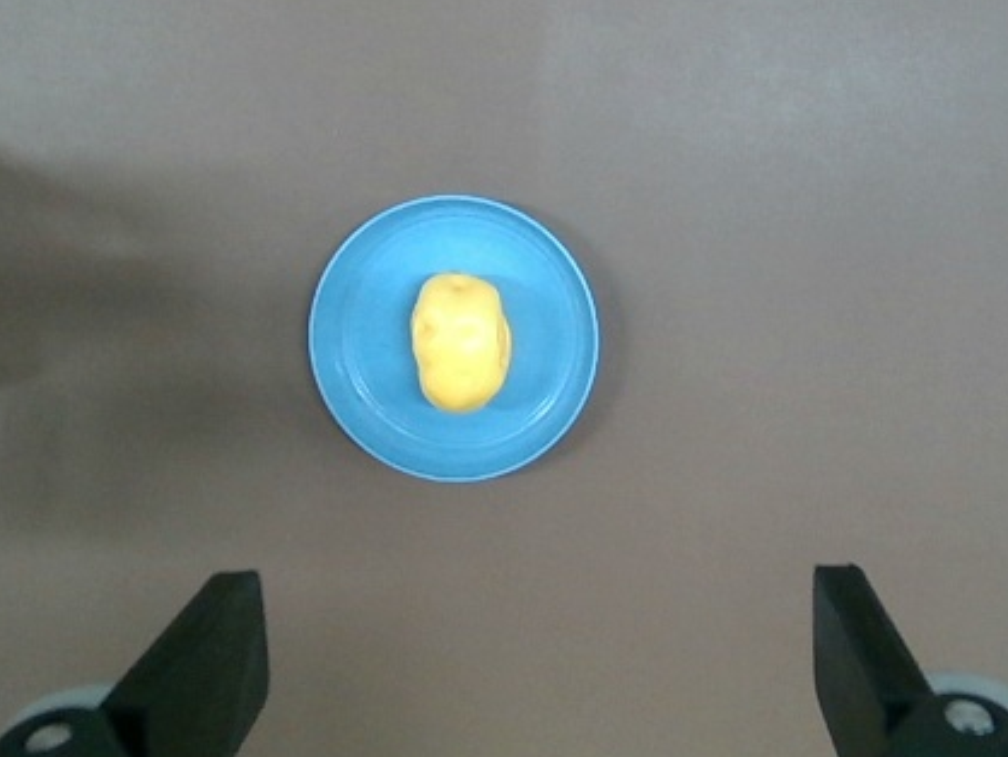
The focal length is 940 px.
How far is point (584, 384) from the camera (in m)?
0.640
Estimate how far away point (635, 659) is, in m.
0.680
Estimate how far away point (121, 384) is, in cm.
66.8
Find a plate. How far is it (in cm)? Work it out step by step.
Position in the image: (420, 239)
Opposite edges: (309, 338), (596, 338)
Span in pixels = 596 - 309 = 287 px
Physical span ~ 19.8 cm
Depth = focal length * physical span / span in pixels = 940 * 19.8 / 287 = 64.9 cm
